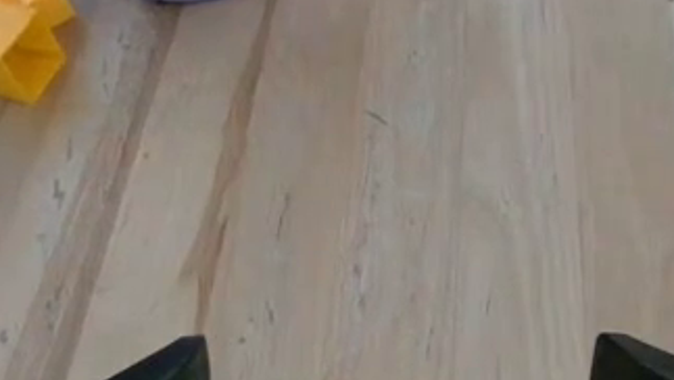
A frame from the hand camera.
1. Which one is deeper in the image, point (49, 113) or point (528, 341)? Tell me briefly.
The more distant is point (49, 113).
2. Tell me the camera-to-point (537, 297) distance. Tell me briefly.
Somewhere near 24.7 centimetres.
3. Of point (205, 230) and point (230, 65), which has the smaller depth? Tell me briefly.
Point (205, 230) is closer.
